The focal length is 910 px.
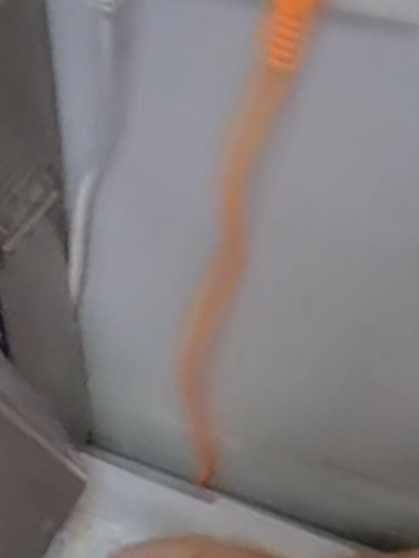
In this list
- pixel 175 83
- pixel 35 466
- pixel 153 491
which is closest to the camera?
pixel 175 83

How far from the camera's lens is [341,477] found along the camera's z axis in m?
0.57

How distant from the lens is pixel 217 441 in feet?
1.93

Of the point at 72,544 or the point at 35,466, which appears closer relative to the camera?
the point at 35,466

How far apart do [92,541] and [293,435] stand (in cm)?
13.9

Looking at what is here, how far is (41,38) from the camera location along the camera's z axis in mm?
406

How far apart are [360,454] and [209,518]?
0.10m

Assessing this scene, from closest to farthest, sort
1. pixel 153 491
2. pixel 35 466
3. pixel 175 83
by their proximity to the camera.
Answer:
pixel 175 83 < pixel 35 466 < pixel 153 491

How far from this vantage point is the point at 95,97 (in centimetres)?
41.5

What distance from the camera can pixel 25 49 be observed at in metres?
0.41

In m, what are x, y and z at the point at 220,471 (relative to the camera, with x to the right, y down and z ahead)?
(0.007, 0.124, 0.606)

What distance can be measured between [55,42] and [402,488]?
1.084 ft

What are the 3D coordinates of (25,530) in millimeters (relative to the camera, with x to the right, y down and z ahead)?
(-98, 133, 497)

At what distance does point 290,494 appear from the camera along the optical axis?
59.7 cm

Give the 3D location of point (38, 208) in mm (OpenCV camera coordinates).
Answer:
(-82, -34, 434)

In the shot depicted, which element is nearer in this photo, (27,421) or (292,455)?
(27,421)

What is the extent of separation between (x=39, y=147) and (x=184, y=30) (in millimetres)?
107

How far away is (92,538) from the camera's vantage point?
0.57m

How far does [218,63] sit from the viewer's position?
37.4 cm

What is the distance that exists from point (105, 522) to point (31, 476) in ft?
0.31

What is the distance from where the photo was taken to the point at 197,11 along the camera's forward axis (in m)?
0.36
